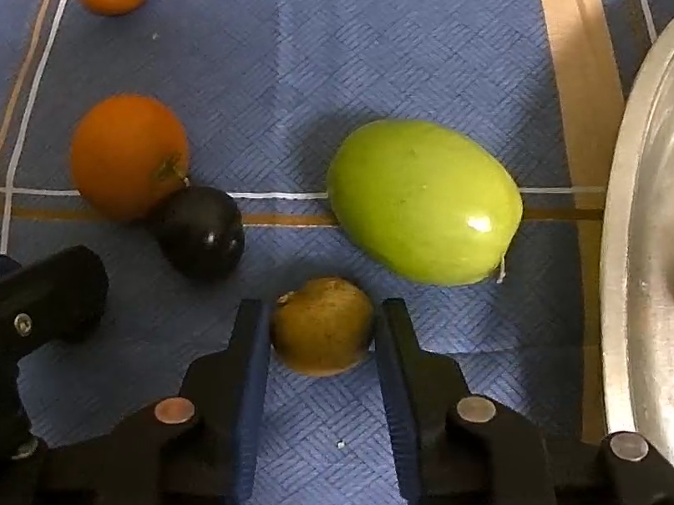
Answer with the object that is smaller in real life, the green fruit near <418, 194> or the dark fruit near <195, 225>.
Answer:
dark fruit
Which way must the green fruit near <418, 194> move to reach the dark fruit near <195, 225>, left or right?
Answer:
left
